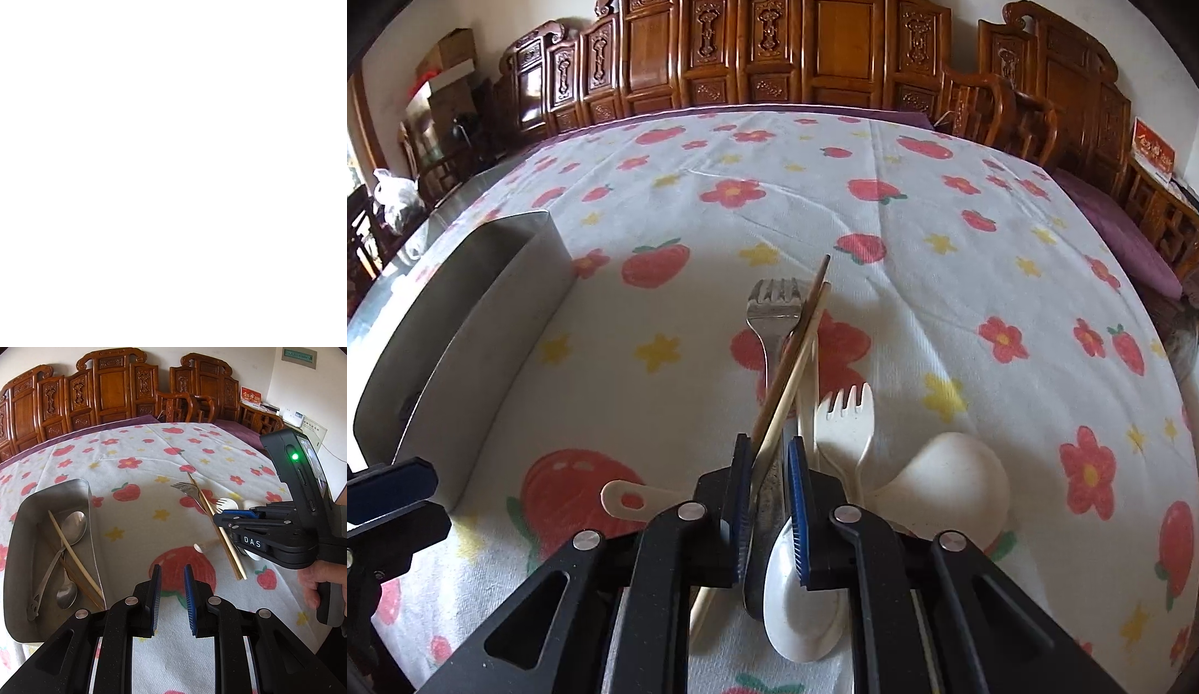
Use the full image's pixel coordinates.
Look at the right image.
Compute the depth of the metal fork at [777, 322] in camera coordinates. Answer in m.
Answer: 0.162 m or so.
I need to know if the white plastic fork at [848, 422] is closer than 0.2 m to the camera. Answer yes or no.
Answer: Yes
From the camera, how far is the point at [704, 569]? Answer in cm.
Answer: I'd estimate 6.2 cm.
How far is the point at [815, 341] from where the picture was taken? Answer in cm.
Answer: Roughly 16.3 cm from the viewpoint.
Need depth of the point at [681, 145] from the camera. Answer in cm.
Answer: Maybe 37.7 cm.
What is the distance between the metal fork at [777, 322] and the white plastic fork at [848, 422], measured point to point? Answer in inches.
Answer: Around 2.3 in.
